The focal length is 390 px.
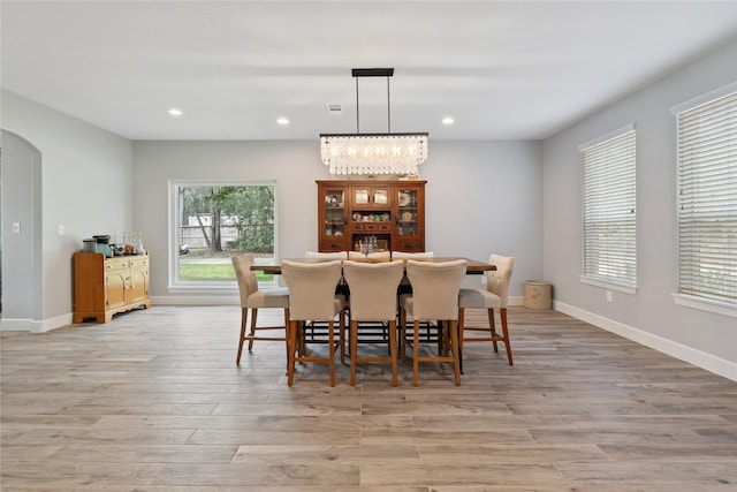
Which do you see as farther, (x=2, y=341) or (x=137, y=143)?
(x=137, y=143)

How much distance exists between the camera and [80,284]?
468 centimetres

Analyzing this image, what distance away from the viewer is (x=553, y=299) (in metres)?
5.52

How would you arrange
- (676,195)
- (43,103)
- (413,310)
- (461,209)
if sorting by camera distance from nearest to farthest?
(413,310) → (676,195) → (43,103) → (461,209)

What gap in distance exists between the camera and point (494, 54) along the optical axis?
118 inches

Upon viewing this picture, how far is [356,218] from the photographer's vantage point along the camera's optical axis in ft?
17.7

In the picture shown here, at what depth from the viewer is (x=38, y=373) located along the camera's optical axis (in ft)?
9.77

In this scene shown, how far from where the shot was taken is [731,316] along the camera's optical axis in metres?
2.80

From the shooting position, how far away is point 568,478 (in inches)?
66.6

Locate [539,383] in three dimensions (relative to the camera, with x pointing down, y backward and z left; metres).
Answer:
(0.98, -2.75, -1.22)

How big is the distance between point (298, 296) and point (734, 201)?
3.25 m

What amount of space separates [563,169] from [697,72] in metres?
2.20

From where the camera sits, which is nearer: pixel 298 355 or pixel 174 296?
pixel 298 355

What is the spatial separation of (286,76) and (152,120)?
7.72 ft

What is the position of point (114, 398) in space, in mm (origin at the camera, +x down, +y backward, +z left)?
(1001, -2537, 1673)

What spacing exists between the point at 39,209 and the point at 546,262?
6.50 meters

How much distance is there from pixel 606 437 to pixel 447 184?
424 cm

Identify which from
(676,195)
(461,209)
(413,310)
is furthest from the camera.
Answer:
(461,209)

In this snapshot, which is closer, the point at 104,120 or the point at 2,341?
the point at 2,341

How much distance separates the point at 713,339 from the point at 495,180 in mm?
3402

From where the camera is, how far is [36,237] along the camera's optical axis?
4254 millimetres

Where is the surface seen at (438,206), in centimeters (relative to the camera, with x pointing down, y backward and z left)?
(-59, -580, -105)

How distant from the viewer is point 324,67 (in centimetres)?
321
